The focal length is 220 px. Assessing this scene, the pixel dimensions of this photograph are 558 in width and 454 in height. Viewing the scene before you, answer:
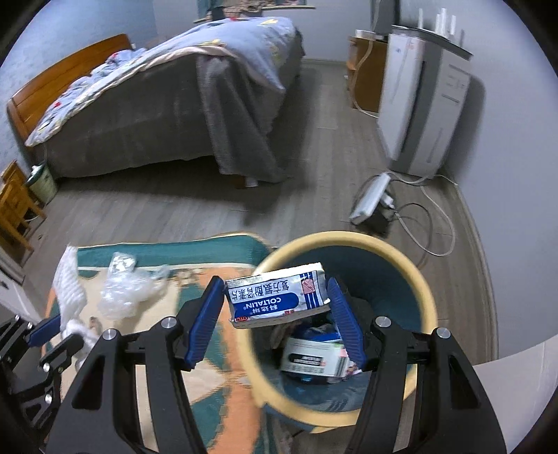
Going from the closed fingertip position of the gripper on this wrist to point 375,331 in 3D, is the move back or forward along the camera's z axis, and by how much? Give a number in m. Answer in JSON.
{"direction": "back", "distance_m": 0.058}

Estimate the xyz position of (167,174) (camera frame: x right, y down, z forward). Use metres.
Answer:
(-0.481, -0.240, 0.847)

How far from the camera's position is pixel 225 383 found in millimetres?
206

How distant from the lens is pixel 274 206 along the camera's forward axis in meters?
0.695

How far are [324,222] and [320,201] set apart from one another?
9.0 cm

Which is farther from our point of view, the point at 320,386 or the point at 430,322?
the point at 320,386

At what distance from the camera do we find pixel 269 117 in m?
0.785

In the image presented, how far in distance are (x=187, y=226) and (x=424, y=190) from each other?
90.5cm

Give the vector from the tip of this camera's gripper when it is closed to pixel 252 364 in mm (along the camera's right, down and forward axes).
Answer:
(-28, 113, 73)

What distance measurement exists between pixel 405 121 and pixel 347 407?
0.839 meters

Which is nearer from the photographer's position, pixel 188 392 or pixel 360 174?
pixel 188 392

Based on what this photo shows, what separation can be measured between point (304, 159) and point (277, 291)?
31.78 inches

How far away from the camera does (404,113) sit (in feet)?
1.938

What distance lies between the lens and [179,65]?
433 millimetres

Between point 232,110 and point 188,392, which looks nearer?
point 188,392

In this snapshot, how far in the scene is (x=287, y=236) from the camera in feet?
2.048

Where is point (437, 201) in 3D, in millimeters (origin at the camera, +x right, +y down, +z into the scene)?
(635, -106, 668)

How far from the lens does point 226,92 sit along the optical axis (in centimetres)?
46.1

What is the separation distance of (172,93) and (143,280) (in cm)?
54.1

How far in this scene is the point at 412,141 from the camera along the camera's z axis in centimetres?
64.9

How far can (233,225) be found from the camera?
2.165ft

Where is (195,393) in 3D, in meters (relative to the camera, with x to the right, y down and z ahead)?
(-0.102, 0.208, 0.198)

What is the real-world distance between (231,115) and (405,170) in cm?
71.0

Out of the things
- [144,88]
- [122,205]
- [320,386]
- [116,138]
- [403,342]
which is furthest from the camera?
[122,205]

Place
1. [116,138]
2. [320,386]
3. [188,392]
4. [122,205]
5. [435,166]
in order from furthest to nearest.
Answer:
1. [122,205]
2. [435,166]
3. [116,138]
4. [320,386]
5. [188,392]

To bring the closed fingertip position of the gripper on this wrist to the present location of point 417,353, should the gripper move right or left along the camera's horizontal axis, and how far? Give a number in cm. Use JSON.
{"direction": "right", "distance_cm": 5.3}

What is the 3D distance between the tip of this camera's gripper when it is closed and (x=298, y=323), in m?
0.331
